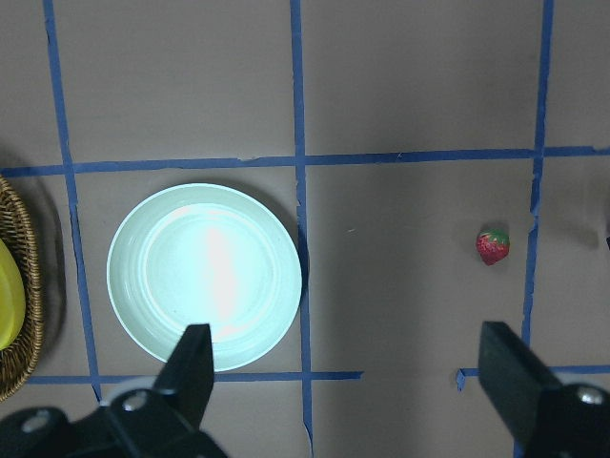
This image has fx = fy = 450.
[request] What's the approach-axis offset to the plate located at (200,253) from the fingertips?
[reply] 29.6 centimeters forward.
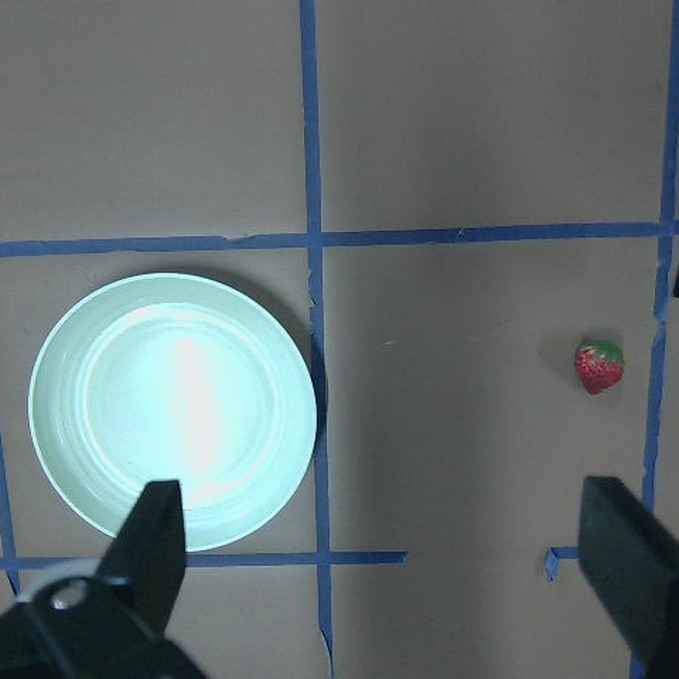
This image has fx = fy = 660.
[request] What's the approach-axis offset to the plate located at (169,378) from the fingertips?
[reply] 29.8 centimeters forward.
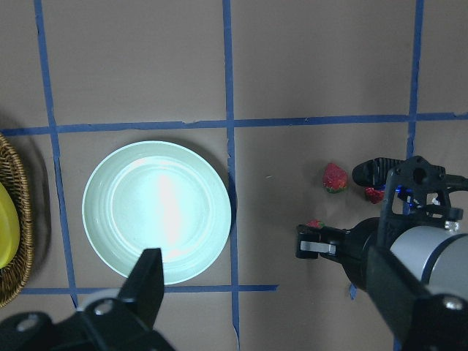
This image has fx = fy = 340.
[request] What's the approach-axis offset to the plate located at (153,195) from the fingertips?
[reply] 29.6 centimeters forward.
